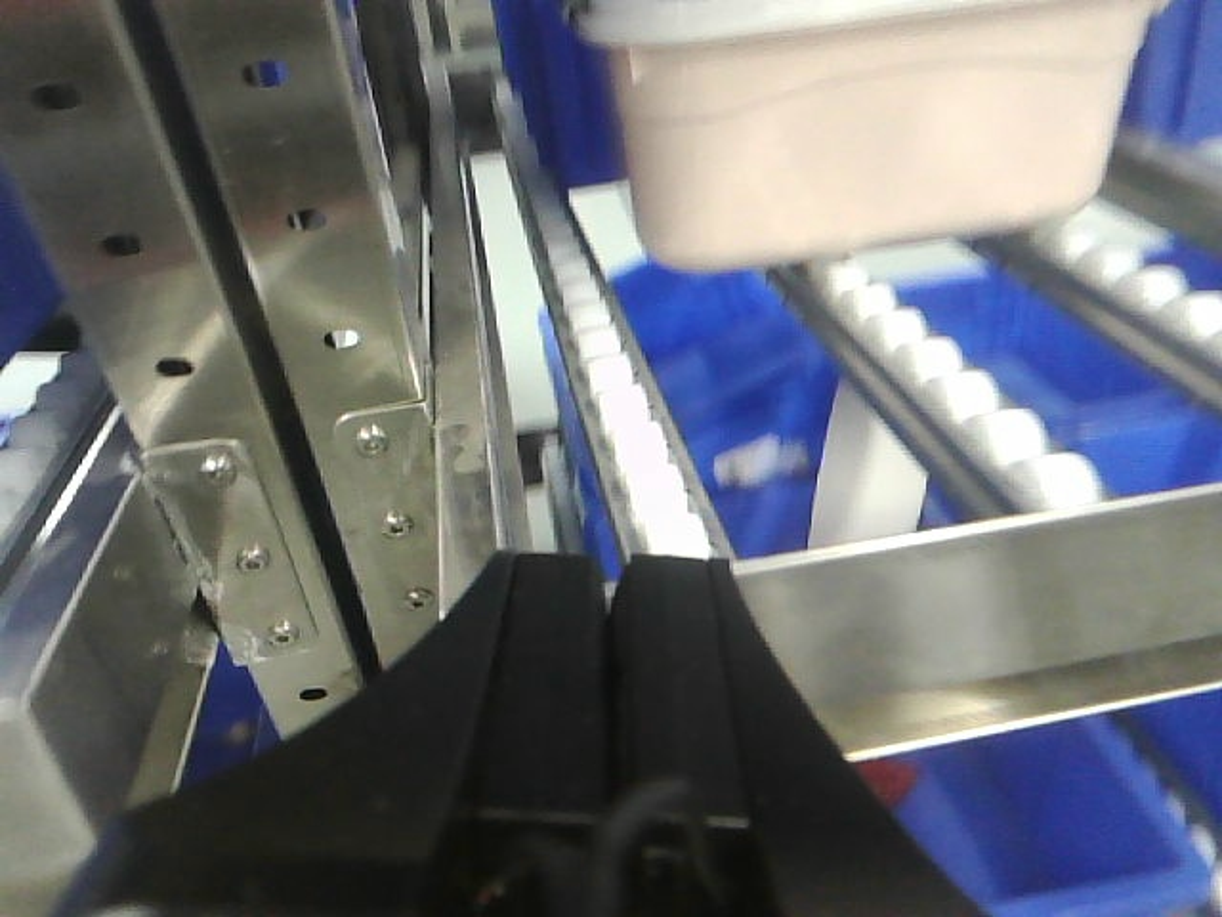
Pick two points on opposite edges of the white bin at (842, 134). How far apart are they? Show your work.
Actual size: about 26.7 cm
Endpoints: (625, 134), (1112, 134)
Apparent size = 1112 - 625 = 487 px
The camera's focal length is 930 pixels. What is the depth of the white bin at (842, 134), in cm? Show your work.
Distance from the camera = focal length * actual size / apparent size = 930 * 26.7 / 487 = 51.0 cm
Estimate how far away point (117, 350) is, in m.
0.32
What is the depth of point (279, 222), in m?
0.31
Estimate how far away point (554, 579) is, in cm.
10.6
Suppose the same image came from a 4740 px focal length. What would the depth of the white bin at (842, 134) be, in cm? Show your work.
Distance from the camera = focal length * actual size / apparent size = 4740 * 26.7 / 487 = 259.9 cm
